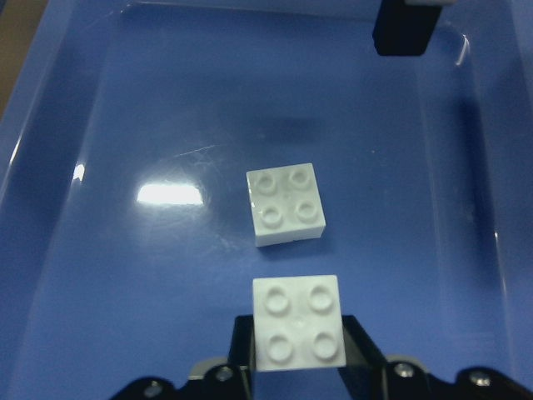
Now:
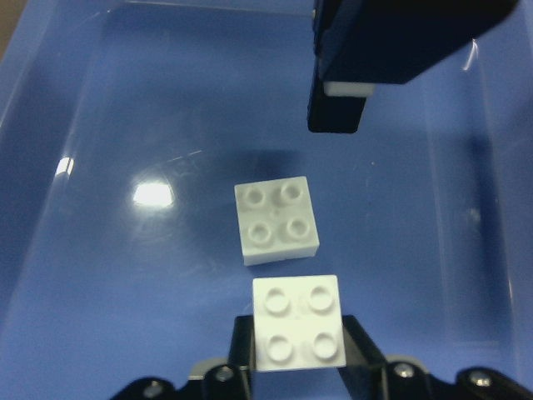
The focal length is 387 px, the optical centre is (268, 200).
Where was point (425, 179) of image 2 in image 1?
[422, 166]
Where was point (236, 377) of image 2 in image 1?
on the gripper
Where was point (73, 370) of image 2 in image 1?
[99, 345]
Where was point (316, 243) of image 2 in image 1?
[323, 224]
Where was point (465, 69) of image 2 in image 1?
[457, 64]
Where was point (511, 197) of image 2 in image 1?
[502, 181]
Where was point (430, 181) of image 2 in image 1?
[426, 167]
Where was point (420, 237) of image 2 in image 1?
[418, 219]
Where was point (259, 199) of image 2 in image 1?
[269, 184]
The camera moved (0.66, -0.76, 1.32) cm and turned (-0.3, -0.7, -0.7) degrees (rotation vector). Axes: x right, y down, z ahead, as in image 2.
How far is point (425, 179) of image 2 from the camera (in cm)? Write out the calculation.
In image 1: (422, 166)
Lens distortion: small
Without the rotation = (422, 166) rotated by (0.3, 0.7, 0.7) degrees = (428, 166)
Parallax in y = 166 - 179 = -13 px
Pixels from centre = 166 - 200 = -34 px
Depth = (focal length × move down - pixels from centre × move ahead) / parallax = (387 × (-0.76) - (-34) × 1.32) / (-13) = (-294.12 - (-44.88)) / (-13) = -249.24 / (-13) = 19.2 cm
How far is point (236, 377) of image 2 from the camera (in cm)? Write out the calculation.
In image 1: it moves with the camera, so can't triangulate
Estimated depth ≈ 11.0 cm
